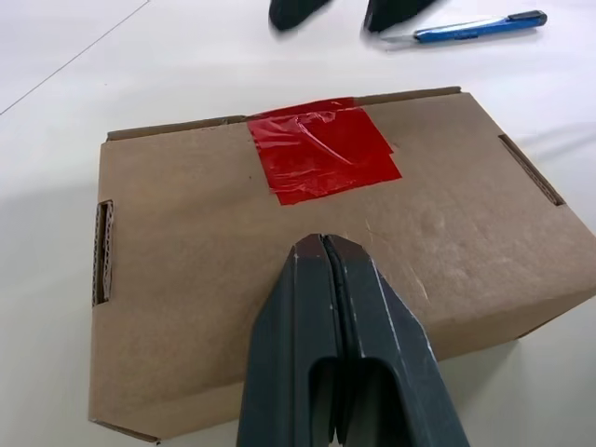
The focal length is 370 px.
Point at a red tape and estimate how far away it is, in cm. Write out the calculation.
Location: (321, 148)
Edges: (261, 162), (380, 134)
Size in pixels = sqrt((380 - 261)**2 + (162 - 134)**2) = 122 px
True size ~ 4.5 cm
Distance from the camera = focal length * true size / size in pixels = 370 * 4.5 / 122 = 13.6 cm
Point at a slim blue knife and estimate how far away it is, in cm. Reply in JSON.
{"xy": [531, 19], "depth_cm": 28.0}
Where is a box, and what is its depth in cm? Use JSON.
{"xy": [472, 237], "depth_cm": 10.7}
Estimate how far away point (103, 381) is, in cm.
8.0
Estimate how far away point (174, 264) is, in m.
0.10
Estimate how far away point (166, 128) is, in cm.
13.3
